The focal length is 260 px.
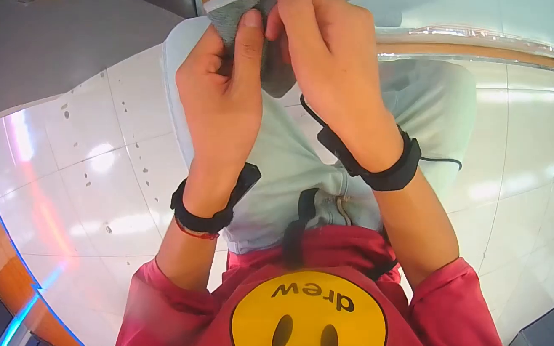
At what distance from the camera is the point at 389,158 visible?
0.659 feet

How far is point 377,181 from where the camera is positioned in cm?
22.2

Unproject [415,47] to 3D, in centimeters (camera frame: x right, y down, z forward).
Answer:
(50.4, -47.4, 77.6)

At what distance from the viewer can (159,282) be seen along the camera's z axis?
281 mm

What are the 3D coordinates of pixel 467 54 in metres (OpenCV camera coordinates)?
(0.741, -0.482, 0.738)

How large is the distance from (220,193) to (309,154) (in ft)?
0.727

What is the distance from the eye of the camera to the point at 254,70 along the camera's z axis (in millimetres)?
187

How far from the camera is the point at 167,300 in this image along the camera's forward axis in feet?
0.860

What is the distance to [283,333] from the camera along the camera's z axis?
22.6 cm

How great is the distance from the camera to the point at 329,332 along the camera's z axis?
22.8cm

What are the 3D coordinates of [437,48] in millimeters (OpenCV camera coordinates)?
(596, -482, 757)

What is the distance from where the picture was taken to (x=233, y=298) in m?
0.299

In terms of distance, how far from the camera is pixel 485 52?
2.357 feet
